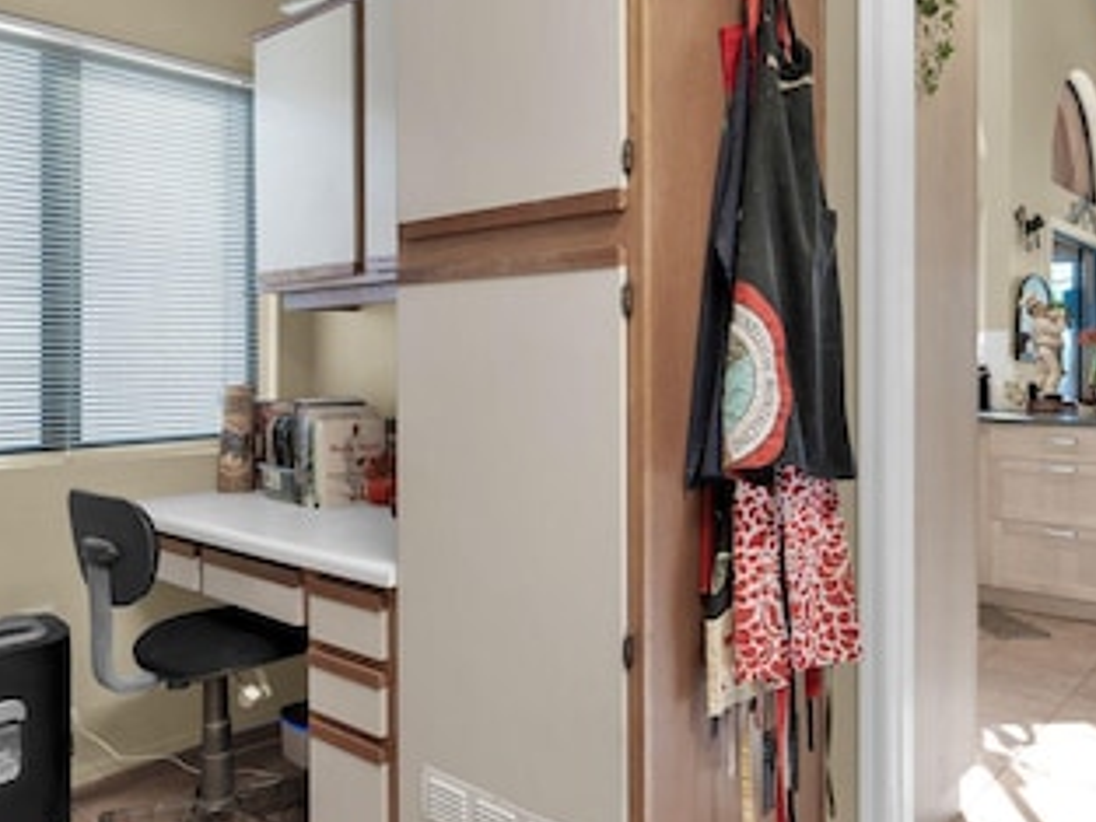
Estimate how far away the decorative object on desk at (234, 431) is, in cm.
310.7
